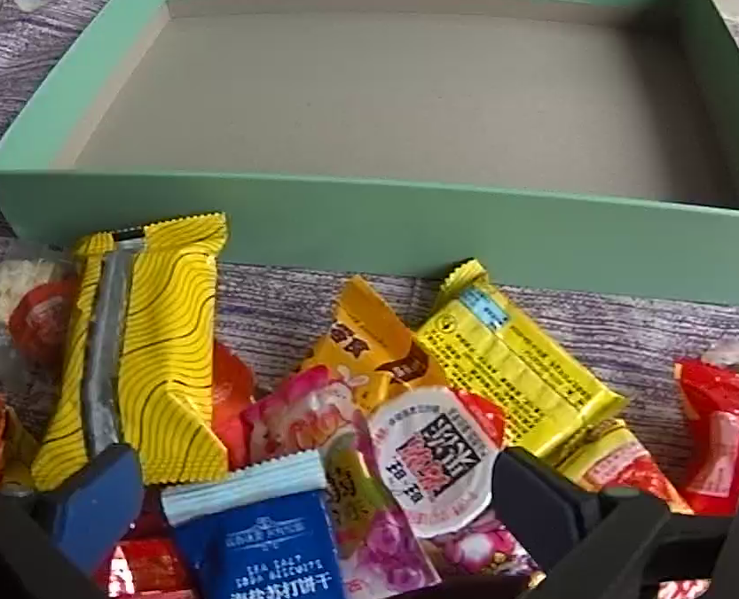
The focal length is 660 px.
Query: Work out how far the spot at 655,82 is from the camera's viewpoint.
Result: 37 centimetres
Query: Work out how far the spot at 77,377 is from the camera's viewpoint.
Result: 21 centimetres
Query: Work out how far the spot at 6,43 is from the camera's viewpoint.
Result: 44 centimetres
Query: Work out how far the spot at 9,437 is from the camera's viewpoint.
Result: 23 centimetres
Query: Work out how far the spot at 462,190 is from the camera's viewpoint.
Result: 25 centimetres
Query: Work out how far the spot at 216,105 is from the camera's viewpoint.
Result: 38 centimetres
